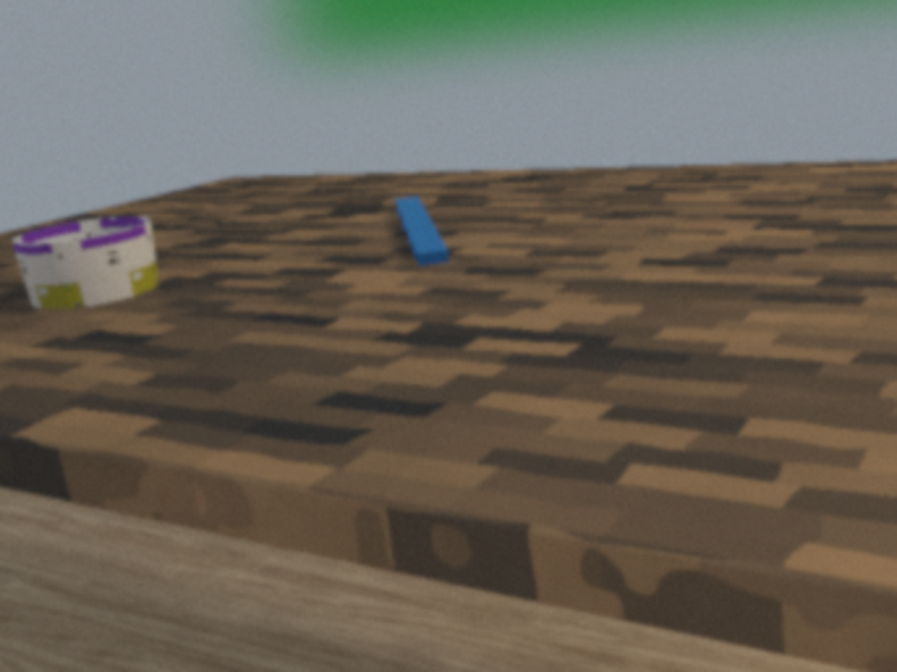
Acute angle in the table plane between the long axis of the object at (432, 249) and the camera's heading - 4 deg
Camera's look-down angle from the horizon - 16 deg
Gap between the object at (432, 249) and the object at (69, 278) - 193 millimetres
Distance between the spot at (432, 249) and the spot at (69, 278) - 256 millimetres
